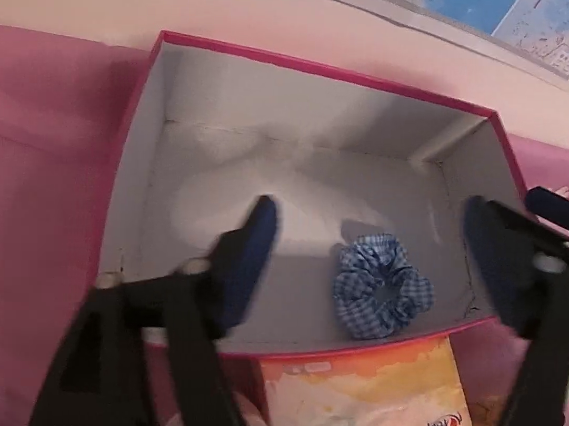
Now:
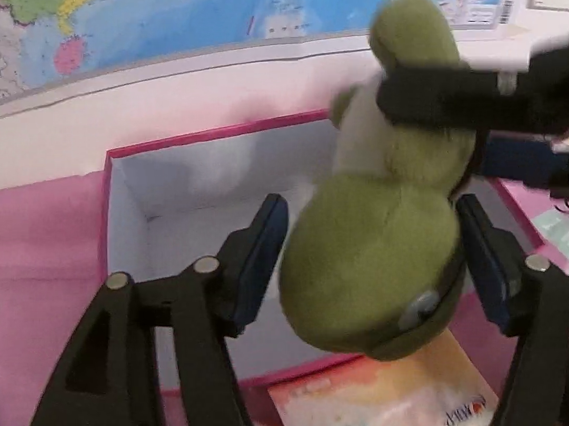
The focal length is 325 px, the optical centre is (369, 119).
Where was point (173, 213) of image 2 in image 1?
[196, 125]
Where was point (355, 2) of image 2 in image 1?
[479, 0]
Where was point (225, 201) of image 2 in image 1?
[258, 134]
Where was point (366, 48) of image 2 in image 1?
[463, 45]
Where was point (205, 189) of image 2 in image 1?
[247, 114]
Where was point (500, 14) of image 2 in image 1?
out of view
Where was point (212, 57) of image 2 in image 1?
out of view
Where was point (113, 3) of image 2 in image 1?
out of view
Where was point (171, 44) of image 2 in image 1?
out of view
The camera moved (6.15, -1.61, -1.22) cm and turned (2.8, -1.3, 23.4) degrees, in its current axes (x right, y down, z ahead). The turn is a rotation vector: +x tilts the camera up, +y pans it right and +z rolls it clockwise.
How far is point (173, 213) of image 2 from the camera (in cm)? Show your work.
In image 1: (196, 125)
Lens distortion: too large to triangulate
Estimated depth ≈ 25.0 cm
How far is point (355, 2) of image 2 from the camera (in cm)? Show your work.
In image 1: (479, 0)
Lens distortion: too large to triangulate
Estimated depth ≈ 24.9 cm
